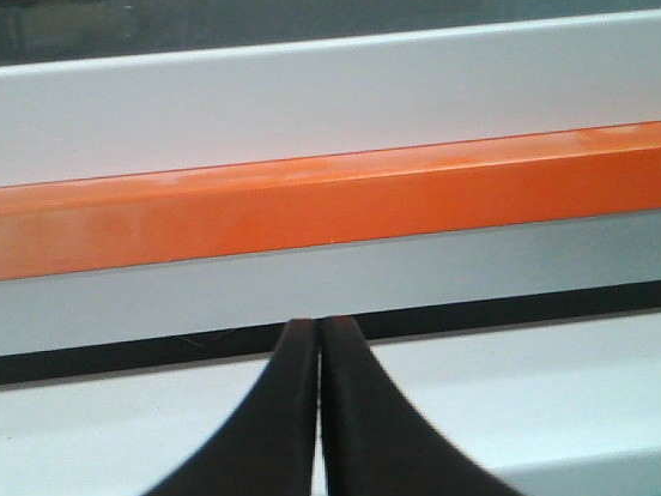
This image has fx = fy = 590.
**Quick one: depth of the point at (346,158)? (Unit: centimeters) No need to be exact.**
20 centimeters.

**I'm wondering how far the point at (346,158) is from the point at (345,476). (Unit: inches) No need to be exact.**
5 inches.

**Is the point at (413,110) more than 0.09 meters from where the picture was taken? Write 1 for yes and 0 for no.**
1

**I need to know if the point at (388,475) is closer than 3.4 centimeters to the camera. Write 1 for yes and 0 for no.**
0

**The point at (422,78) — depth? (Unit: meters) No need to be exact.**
0.19 meters.

